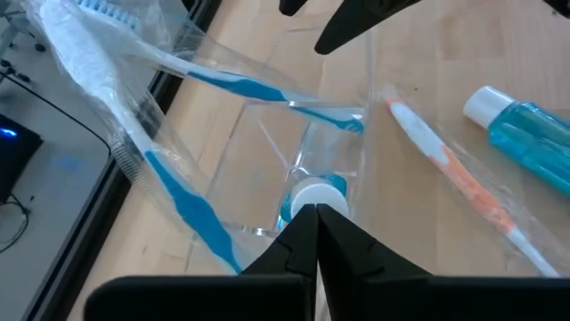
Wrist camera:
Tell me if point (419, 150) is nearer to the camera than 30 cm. Yes
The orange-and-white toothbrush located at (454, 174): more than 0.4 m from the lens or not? No
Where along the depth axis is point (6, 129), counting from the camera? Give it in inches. I'd say 67.2 in.
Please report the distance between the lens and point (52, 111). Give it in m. Roughly 1.995 m from the viewpoint.
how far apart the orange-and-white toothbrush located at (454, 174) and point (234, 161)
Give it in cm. Somewhere around 16.1 cm.
